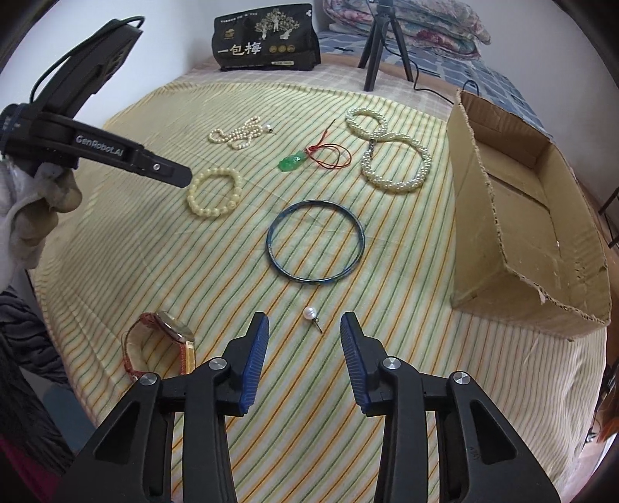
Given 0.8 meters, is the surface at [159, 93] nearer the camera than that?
Yes.
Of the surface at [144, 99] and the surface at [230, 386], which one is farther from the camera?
surface at [144, 99]
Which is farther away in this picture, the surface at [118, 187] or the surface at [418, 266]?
surface at [118, 187]
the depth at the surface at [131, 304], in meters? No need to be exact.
0.15
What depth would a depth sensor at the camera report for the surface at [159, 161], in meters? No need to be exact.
0.15
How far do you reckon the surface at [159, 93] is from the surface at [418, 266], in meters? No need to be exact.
0.59
